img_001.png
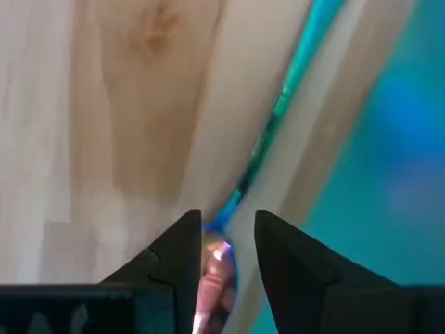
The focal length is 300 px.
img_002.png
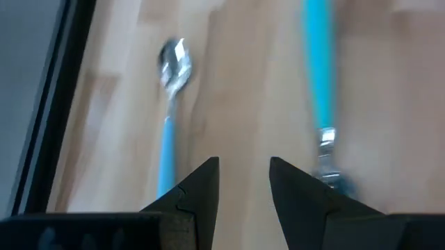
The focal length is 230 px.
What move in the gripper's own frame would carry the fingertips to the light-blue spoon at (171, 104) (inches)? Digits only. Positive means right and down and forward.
[-2.3, -0.2, 3.9]

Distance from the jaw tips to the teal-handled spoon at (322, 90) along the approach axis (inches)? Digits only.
2.9

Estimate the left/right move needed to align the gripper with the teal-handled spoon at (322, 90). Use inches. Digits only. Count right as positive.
2.5

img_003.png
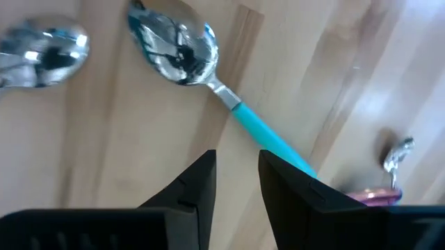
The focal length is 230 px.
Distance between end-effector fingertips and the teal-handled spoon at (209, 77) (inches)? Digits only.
2.4

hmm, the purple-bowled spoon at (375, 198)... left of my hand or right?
right

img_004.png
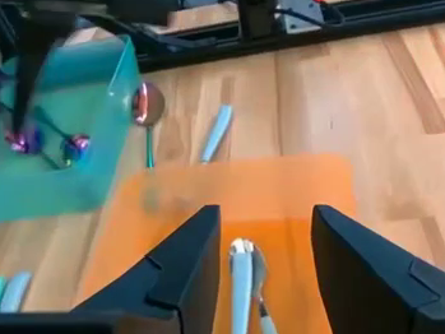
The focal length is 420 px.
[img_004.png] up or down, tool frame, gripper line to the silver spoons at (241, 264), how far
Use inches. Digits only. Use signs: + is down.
5.5

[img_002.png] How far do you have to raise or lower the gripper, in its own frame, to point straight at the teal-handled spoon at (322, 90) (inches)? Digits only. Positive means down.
-0.9

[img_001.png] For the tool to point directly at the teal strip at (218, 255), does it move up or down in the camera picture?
down

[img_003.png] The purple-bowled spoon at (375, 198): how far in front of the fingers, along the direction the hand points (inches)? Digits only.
2.9

